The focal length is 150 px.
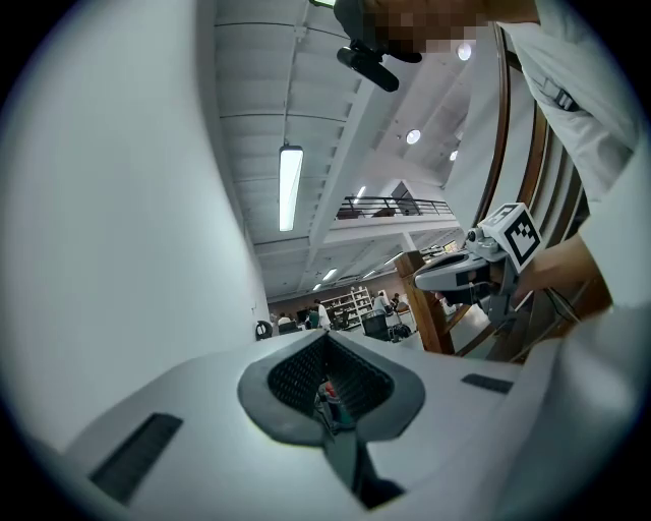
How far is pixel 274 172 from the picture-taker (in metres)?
1.57

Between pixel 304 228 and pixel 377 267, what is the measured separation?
11.481 ft

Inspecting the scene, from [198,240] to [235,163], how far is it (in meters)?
1.17

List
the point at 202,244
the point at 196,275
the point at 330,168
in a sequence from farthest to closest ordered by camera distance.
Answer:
the point at 330,168 > the point at 202,244 > the point at 196,275

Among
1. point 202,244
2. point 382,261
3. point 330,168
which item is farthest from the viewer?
point 382,261

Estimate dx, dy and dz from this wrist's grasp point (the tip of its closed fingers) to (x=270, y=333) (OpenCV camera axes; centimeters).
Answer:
(-56.3, 71.2, 128.9)

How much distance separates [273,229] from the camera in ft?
8.63

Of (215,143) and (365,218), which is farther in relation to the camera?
(365,218)

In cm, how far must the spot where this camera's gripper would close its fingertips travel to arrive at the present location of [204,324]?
67.7

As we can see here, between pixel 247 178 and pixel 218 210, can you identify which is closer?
pixel 218 210

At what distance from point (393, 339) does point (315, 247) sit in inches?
108.78

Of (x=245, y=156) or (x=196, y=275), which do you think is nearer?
(x=196, y=275)

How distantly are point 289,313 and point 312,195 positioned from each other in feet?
15.81

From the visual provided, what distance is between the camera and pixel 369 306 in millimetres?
5704

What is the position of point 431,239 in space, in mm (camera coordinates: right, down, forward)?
(4006, -657, 5103)

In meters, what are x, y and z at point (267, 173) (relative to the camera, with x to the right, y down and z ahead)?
(-0.658, -0.943, 1.547)

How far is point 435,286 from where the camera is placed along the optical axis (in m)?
0.17

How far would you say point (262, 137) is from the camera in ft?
3.78

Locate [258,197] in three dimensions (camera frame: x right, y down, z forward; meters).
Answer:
(-0.871, -0.776, 1.848)

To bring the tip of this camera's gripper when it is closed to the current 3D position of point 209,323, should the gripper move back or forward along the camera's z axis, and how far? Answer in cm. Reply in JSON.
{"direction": "forward", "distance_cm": 43.5}

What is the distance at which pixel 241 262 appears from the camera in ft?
5.02

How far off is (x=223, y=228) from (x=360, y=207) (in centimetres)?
374.9

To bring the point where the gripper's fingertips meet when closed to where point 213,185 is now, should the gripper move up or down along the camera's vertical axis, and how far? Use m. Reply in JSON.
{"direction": "up", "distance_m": 0.523}

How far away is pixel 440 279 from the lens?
16.8cm

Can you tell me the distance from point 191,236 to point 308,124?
1.37 m

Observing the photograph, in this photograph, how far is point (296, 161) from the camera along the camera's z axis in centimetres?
114.0

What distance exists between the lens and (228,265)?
3.398 ft
